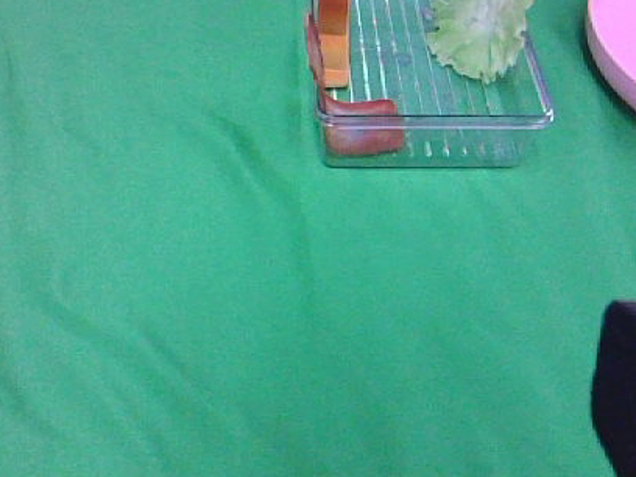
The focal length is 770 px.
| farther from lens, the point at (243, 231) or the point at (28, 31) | The point at (28, 31). |
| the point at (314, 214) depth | 17.3 in. |
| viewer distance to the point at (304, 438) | 14.5 in. |
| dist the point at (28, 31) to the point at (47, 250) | 7.2 in. |
